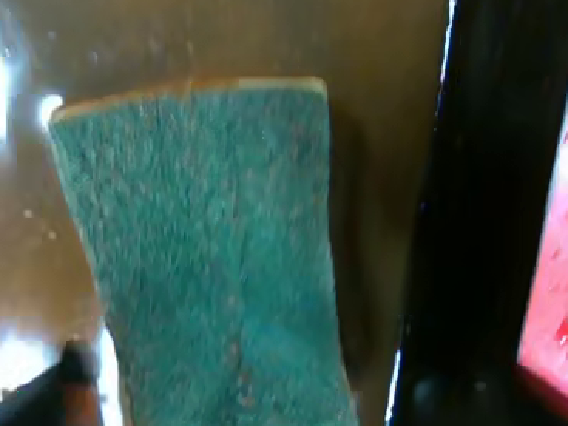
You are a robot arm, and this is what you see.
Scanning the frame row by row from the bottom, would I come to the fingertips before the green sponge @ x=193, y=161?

yes

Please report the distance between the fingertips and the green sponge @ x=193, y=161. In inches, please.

2 inches

